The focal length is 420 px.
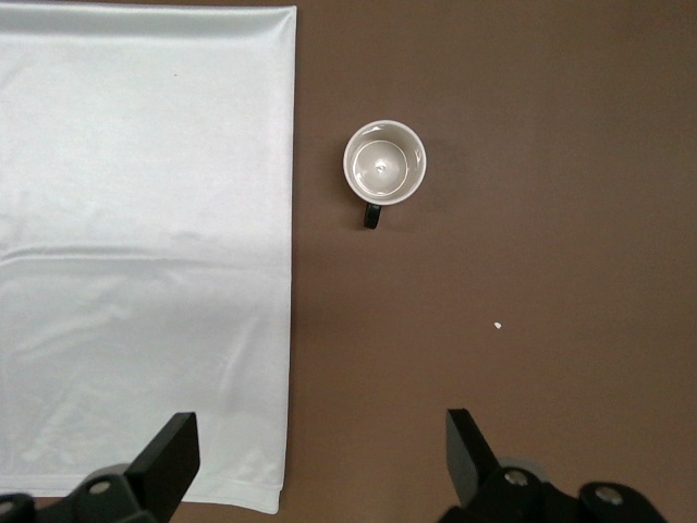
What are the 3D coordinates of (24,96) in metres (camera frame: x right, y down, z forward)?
(-0.438, -0.224, 0.560)

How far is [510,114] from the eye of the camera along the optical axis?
0.55 m

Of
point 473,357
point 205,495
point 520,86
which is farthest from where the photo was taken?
point 205,495

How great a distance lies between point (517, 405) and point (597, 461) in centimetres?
15.0

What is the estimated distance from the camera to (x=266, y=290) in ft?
1.94

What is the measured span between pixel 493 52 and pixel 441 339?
388mm

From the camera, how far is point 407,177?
0.55 metres

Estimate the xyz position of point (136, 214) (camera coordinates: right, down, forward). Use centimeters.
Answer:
(-29.7, -6.8, 58.0)

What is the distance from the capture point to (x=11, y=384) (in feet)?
2.03

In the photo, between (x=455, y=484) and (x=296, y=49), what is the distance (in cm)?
55.0

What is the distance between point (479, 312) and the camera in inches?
23.18

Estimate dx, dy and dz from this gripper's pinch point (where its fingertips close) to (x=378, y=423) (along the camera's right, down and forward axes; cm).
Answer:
(5.1, 17.5, 45.3)

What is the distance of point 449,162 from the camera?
0.56m

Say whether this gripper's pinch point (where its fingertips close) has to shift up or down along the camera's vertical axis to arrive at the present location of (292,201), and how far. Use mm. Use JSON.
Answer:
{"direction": "up", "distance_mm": 144}

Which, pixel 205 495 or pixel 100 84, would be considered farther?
pixel 205 495

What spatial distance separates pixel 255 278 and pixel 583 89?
50.3 centimetres

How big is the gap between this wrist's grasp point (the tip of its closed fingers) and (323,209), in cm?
43.4

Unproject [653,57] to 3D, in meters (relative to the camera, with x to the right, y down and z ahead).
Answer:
(0.388, -0.264, 0.536)

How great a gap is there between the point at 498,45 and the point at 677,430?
60.0cm

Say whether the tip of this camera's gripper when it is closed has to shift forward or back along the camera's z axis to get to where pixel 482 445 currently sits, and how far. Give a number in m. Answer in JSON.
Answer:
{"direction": "back", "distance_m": 0.042}

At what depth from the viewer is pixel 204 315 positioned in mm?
599

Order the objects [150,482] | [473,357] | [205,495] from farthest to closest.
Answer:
[205,495] → [473,357] → [150,482]

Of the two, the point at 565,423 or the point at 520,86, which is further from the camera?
the point at 565,423

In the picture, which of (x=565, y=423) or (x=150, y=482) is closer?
(x=150, y=482)

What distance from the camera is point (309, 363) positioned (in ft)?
1.99

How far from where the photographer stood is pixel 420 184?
0.57 metres

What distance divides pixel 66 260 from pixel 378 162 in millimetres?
458
